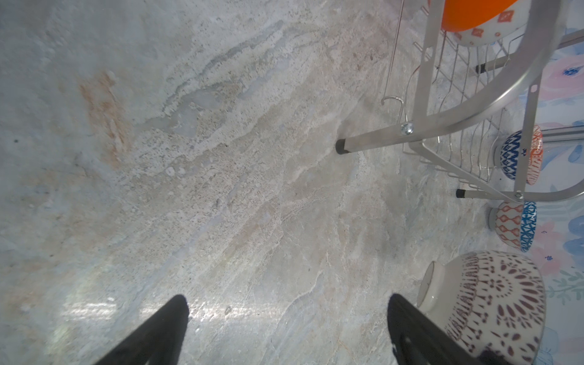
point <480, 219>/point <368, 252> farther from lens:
Point <480, 219>.
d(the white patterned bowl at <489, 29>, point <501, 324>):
24 centimeters.
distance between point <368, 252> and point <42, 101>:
32 centimeters.
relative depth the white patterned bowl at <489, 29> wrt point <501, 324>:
5 centimeters.
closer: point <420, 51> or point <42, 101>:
Point <42, 101>.
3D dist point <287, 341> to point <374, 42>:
34 centimeters.
